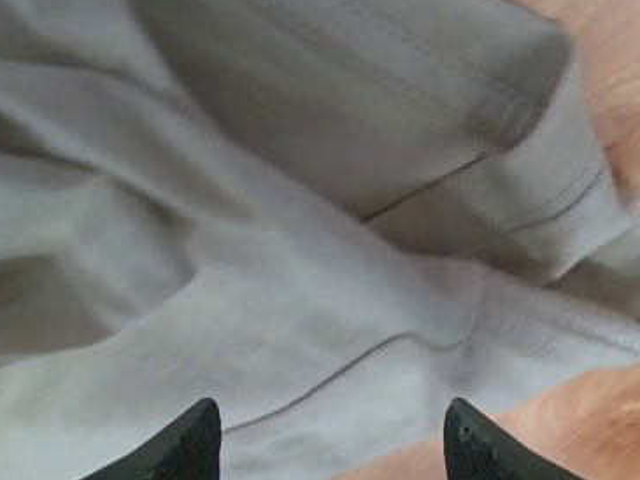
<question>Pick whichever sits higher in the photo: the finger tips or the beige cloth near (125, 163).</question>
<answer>The beige cloth near (125, 163)</answer>
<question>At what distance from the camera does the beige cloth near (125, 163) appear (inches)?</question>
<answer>4.9 inches</answer>
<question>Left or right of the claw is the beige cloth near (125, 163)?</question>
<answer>Left</answer>
